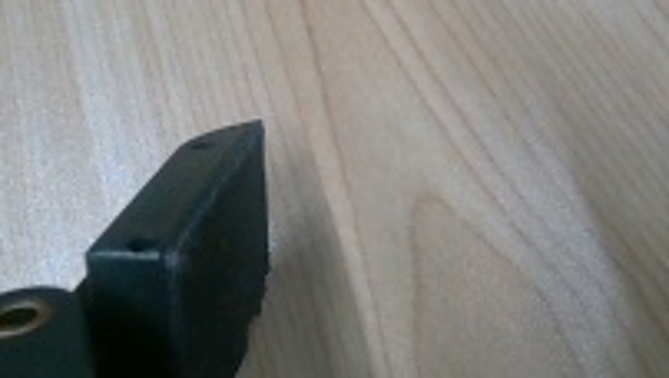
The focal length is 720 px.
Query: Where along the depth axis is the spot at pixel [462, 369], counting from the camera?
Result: 10.1cm.
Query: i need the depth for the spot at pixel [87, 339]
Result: 6.5cm.
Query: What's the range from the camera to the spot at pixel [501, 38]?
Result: 12.5cm.
